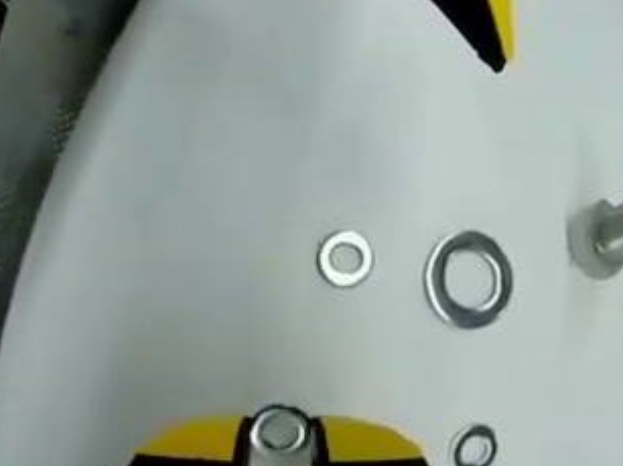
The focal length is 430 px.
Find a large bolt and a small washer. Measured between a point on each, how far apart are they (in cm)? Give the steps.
Large bolt: at (605, 236), depth ≈ 12.6 cm
Small washer: at (343, 240), depth ≈ 14.5 cm
Offset in the image plane ≈ 10.2 cm
Depth offset = 14.5 - 12.6 = 1.9 cm
Distance = √(offset in the image plane² + depth offset²) = √(10.2² + 1.9²) = 10.4 cm
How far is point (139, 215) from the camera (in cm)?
14.9
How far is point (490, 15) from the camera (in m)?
0.090
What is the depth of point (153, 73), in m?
0.165
